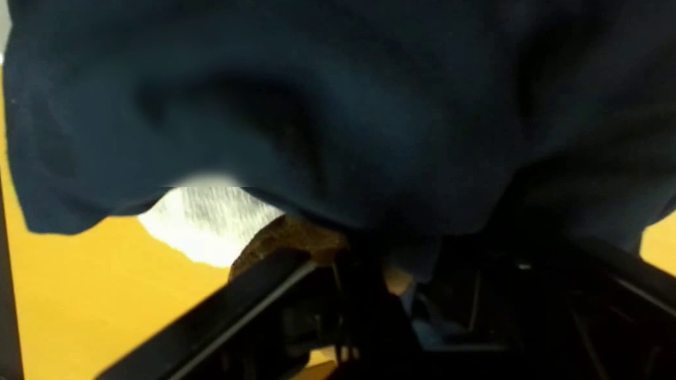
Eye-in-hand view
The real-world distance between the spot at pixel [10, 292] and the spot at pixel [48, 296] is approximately 160 centimetres.
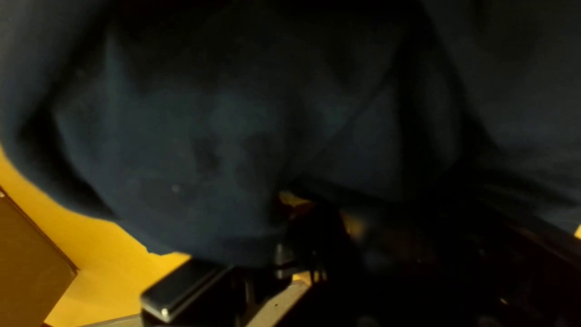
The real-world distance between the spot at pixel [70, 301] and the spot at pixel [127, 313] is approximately 13 centimetres.
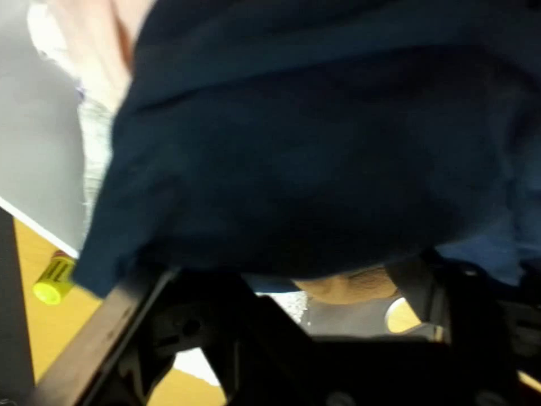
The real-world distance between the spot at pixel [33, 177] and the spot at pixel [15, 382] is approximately 251 centimetres.
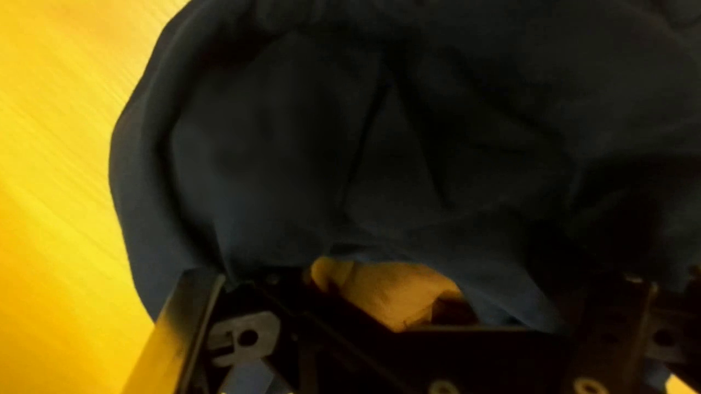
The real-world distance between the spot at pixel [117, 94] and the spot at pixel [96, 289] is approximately 16 centimetres.
